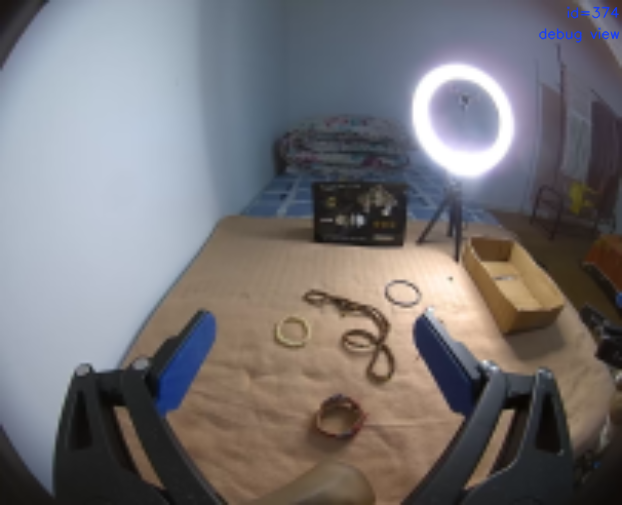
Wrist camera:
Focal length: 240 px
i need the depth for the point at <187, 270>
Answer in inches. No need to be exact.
20 inches

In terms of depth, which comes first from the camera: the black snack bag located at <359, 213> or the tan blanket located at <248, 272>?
the tan blanket

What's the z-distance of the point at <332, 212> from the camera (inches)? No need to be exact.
23 inches

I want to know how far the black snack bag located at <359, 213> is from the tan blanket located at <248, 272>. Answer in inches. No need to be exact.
12 inches

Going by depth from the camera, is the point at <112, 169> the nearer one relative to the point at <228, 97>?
yes

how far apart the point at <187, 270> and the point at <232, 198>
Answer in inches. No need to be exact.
14 inches

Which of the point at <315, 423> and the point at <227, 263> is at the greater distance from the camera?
the point at <227, 263>

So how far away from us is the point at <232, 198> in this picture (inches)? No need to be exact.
31 inches

